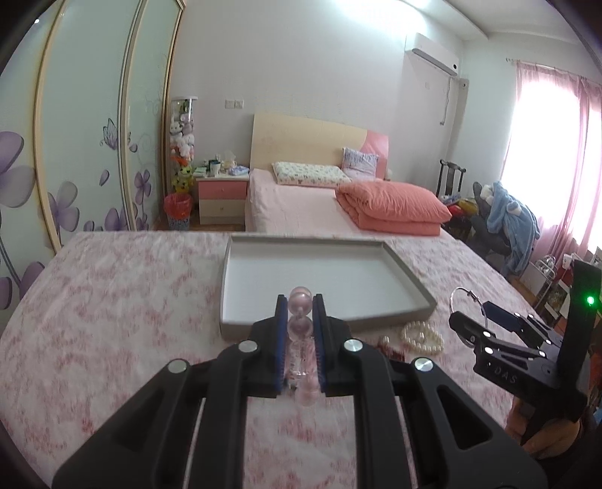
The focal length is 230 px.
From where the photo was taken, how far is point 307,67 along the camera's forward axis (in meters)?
1.793

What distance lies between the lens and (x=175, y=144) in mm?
1721

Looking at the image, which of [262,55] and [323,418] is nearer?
[323,418]

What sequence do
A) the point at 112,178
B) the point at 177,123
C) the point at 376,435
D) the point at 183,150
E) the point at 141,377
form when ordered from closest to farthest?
the point at 376,435
the point at 141,377
the point at 112,178
the point at 177,123
the point at 183,150

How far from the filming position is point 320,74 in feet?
6.079

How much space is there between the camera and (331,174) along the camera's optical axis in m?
2.018

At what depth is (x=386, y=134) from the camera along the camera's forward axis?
2.336 metres

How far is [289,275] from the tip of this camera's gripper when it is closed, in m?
0.266

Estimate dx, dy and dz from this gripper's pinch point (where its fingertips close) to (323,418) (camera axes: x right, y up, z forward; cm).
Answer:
(2.5, -14.6, 6.0)

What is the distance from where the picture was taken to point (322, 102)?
2020mm

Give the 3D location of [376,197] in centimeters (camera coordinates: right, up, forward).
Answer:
(44.9, 28.3, 129.8)

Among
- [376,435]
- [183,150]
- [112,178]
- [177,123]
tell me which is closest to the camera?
[376,435]

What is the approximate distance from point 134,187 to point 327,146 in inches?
71.88

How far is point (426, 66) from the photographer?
6.286 feet

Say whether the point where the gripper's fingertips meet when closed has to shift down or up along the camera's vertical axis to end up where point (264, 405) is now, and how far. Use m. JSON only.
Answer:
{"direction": "down", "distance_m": 0.132}

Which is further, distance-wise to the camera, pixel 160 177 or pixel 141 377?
pixel 160 177

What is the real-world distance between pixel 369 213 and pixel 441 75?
8.711 ft

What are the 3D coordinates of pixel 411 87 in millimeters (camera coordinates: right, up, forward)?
(1342, 1900, 2066)

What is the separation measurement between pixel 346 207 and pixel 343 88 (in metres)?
1.429

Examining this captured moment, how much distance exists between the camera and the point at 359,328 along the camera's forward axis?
0.299 meters

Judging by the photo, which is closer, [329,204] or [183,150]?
[329,204]

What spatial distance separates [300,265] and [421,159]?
2950 millimetres

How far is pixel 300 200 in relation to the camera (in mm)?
1615

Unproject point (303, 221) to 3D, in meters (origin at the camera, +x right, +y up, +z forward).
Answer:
(0.022, 0.138, 1.337)

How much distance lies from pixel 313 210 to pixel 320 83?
146.5cm

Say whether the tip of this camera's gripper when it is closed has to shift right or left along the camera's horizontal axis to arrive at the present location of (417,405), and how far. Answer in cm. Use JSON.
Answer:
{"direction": "right", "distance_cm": 3.4}

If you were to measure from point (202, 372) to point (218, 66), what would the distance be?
2.423 meters
